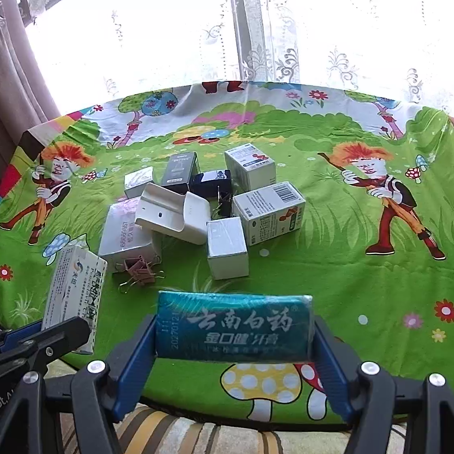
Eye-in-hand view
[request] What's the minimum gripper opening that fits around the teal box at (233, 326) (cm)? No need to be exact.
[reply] 3 cm
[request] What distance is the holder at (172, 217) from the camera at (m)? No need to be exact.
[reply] 0.28 m
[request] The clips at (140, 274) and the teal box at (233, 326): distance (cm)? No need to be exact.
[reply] 17 cm
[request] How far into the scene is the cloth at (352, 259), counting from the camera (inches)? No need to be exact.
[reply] 9 in
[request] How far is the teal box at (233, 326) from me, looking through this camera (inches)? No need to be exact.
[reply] 4 in
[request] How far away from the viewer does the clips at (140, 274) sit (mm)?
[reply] 234 mm
